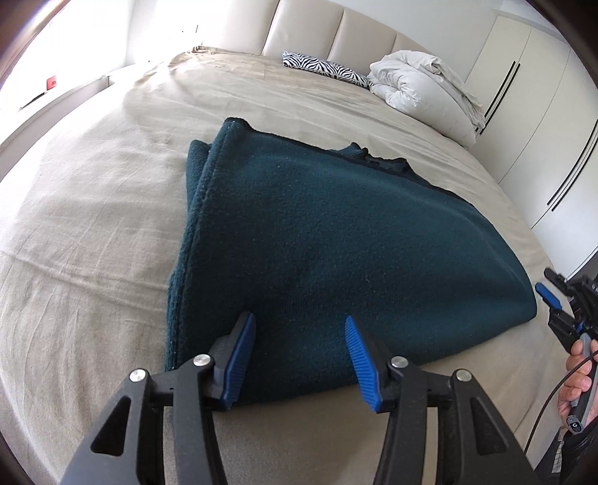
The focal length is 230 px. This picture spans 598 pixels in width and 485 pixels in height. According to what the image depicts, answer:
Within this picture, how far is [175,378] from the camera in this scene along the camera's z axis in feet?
0.21

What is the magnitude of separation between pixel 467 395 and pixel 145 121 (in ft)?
1.30

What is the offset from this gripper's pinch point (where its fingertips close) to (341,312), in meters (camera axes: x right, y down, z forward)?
(0.026, -0.001, 0.004)

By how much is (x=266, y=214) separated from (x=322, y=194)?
0.06m

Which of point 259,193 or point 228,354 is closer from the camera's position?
point 228,354

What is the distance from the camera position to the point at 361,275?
0.15 metres

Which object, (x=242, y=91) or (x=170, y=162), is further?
(x=242, y=91)

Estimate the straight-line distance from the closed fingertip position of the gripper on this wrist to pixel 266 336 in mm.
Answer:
24

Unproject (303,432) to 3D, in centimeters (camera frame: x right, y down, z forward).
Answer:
(0.2, 9.1, 9.3)

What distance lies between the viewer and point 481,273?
203 mm

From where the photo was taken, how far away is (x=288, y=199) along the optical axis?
17.6 centimetres

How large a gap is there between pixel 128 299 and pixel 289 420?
10.9 cm

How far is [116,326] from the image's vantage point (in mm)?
89

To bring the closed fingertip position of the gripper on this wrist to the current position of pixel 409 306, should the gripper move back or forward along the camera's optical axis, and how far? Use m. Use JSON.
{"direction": "forward", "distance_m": 0.023}

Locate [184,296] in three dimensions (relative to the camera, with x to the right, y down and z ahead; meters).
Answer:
(-0.058, 0.020, 0.103)

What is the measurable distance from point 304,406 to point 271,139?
25.1 centimetres

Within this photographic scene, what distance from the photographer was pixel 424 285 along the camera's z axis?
168 millimetres

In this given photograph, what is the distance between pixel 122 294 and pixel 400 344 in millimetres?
175

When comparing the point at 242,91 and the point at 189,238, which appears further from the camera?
the point at 242,91

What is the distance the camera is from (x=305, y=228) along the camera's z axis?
0.16 meters

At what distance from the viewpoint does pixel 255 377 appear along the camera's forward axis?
10.1cm

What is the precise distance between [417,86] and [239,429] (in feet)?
4.20

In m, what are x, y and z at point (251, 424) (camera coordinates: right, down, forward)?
(-0.024, 0.082, 0.089)

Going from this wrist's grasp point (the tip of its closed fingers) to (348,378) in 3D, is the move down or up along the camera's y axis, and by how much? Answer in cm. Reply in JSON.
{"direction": "down", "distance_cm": 3.3}

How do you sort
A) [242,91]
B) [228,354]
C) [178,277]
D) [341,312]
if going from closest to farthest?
1. [228,354]
2. [178,277]
3. [341,312]
4. [242,91]

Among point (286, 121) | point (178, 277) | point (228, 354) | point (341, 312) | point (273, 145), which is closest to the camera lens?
point (228, 354)

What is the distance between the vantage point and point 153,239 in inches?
5.14
